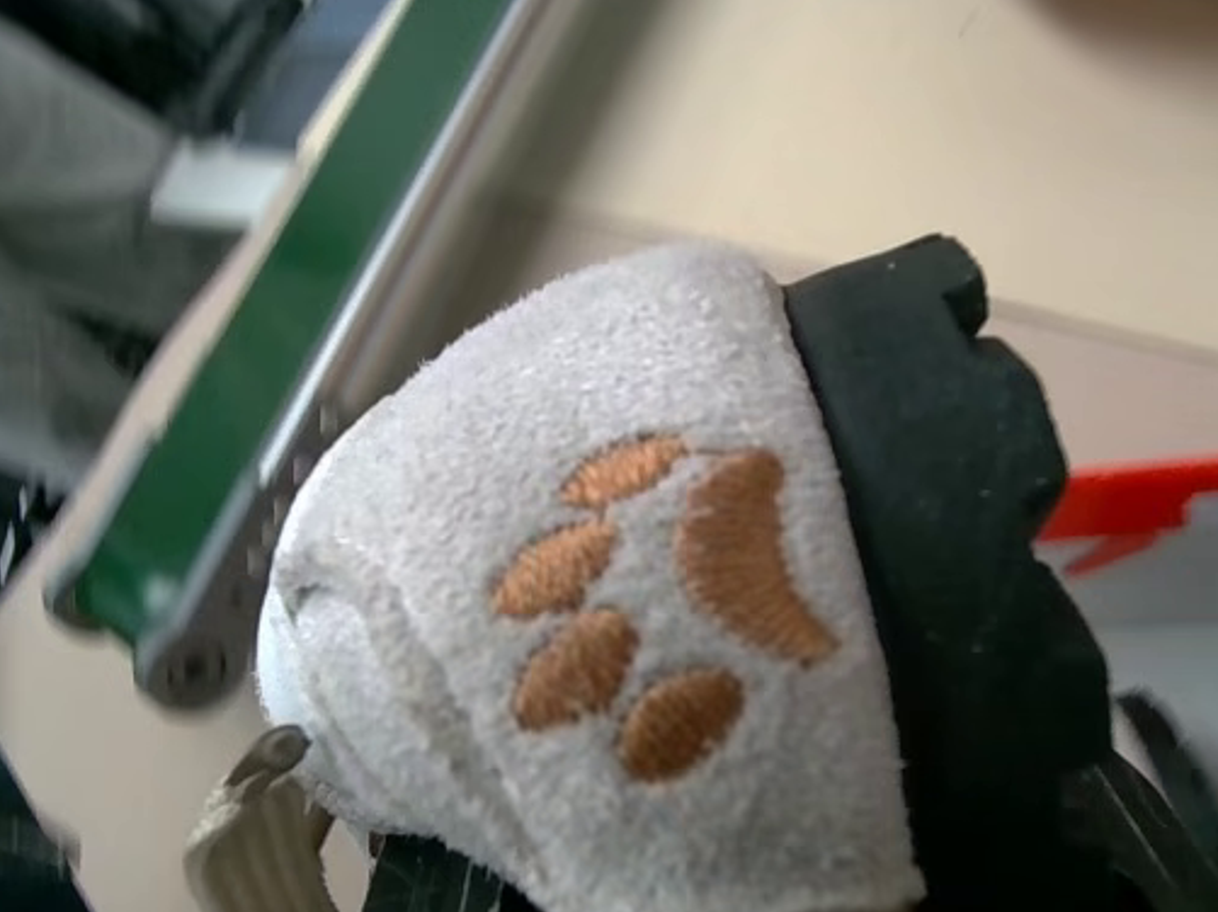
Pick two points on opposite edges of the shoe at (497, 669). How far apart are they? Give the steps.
True size ≈ 4.6 cm
Edge pixels: (274, 724), (864, 580)
Size in the image = sqrt((864 - 274)^2 + (724 - 580)^2) = 607 px
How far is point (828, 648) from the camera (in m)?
0.063
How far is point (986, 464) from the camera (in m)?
0.066
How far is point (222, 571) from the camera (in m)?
0.339
